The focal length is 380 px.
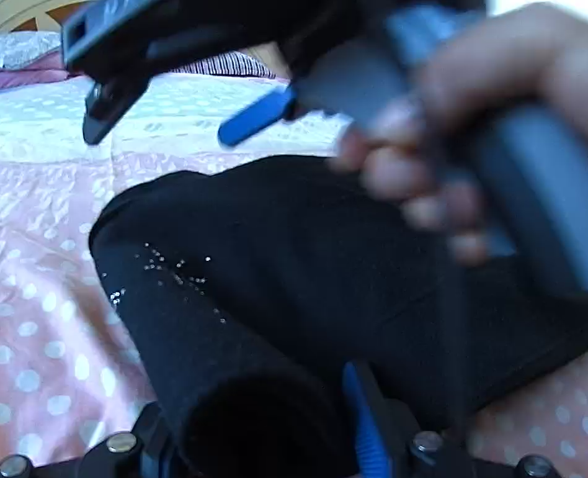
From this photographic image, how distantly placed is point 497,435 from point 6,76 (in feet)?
4.74

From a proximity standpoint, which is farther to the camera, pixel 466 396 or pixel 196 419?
pixel 466 396

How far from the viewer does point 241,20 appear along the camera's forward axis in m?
0.12

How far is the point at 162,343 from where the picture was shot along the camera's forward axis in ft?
0.33

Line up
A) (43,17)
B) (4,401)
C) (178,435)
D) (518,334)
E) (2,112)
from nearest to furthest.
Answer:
(178,435) → (4,401) → (518,334) → (2,112) → (43,17)

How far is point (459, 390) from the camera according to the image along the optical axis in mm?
125

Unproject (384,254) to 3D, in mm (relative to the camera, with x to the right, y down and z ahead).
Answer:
(39, 6, 162)

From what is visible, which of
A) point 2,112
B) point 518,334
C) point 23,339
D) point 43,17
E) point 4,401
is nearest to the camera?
point 4,401

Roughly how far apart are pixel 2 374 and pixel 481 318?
202 millimetres

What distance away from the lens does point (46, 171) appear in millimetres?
302

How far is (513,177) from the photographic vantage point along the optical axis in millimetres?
88

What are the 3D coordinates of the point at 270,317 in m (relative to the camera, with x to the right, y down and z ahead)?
(-0.008, 0.029, 0.137)

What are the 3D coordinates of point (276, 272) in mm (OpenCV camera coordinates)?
(-7, 13, 151)

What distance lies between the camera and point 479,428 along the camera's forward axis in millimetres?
128

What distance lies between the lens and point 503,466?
0.07 metres

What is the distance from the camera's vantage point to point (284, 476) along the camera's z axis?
9.9 centimetres

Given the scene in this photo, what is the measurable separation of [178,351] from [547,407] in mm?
169

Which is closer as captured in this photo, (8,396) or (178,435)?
(178,435)

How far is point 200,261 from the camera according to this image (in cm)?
15.3

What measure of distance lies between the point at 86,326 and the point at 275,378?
0.10 meters

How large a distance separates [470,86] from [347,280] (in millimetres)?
90

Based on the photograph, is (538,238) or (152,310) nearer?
(538,238)

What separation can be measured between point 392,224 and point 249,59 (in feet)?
5.07
